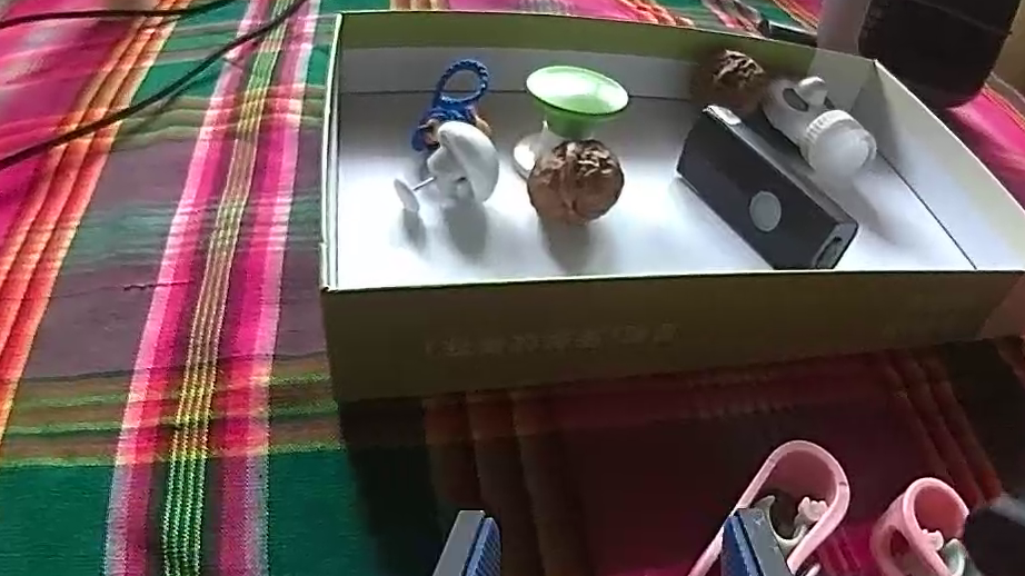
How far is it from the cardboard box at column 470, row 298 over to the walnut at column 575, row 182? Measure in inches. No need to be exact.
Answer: Approximately 3 in.
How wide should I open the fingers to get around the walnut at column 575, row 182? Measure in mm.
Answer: About 28 mm.
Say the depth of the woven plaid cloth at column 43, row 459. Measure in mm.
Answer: Close to 119 mm.
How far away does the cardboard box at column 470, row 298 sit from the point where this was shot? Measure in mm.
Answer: It's about 135 mm away.
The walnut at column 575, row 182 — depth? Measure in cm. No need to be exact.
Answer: Close to 19 cm.
